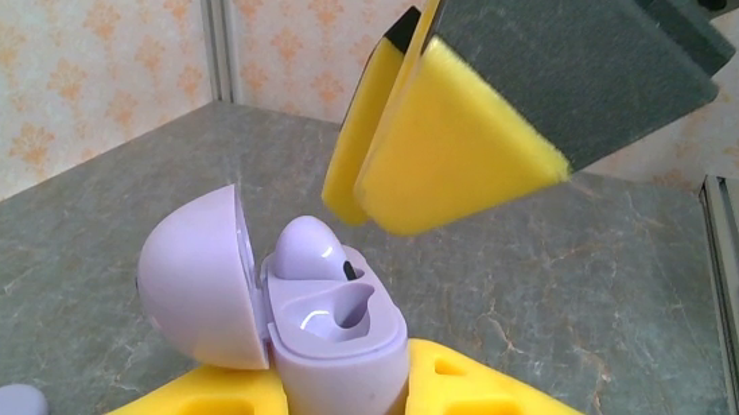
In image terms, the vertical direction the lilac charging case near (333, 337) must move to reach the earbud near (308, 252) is up.
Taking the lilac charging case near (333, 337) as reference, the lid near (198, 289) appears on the left side in the photo.
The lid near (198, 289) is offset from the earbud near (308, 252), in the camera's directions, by 1.3 cm left, 0.1 cm down and 2.4 cm back.
